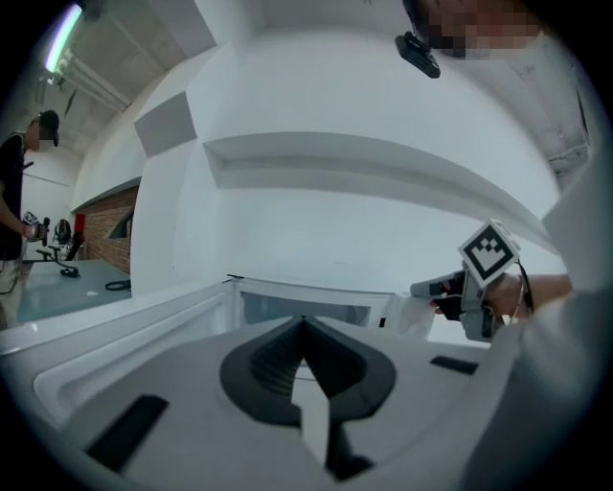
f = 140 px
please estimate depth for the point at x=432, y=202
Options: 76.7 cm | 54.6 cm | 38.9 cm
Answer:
54.6 cm
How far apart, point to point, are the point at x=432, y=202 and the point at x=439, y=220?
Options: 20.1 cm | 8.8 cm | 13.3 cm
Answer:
8.8 cm
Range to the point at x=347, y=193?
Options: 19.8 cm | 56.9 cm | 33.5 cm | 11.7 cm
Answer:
56.9 cm
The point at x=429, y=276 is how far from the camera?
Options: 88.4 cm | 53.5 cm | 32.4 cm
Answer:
53.5 cm
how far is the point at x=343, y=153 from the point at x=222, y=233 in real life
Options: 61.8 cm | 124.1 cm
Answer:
61.8 cm
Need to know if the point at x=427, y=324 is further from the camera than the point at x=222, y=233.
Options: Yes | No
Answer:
No
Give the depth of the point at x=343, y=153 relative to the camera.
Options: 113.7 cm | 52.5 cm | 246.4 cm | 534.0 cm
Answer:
52.5 cm
